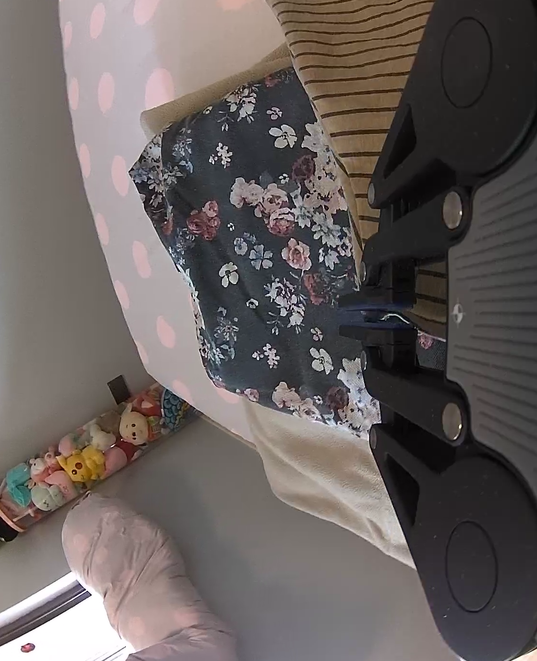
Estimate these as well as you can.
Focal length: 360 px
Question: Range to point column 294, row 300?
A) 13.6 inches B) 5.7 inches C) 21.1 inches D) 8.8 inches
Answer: D) 8.8 inches

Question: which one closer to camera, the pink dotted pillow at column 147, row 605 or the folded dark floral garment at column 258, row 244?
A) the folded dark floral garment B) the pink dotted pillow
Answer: A) the folded dark floral garment

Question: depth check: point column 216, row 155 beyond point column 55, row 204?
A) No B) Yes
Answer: A) No

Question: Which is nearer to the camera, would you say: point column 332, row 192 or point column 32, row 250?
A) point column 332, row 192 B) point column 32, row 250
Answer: A) point column 332, row 192

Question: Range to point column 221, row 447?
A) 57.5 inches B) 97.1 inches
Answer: A) 57.5 inches

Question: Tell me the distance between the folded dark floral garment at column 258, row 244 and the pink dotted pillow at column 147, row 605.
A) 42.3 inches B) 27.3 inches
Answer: A) 42.3 inches

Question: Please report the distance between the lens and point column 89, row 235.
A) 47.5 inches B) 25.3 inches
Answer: A) 47.5 inches

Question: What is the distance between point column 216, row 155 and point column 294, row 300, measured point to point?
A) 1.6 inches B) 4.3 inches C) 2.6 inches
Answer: B) 4.3 inches

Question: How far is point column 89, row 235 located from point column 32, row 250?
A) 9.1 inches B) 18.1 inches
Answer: A) 9.1 inches

